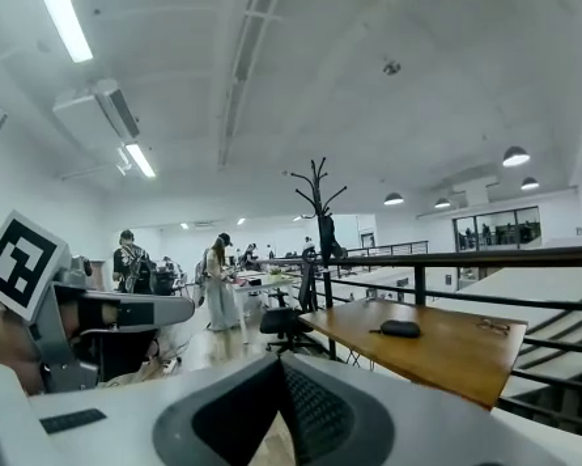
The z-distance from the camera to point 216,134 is 3.5 m.
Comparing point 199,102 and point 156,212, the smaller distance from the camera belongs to point 199,102.
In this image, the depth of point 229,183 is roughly 4.8 m.
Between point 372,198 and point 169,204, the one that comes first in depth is point 169,204.
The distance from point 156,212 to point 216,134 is 2.4 m.
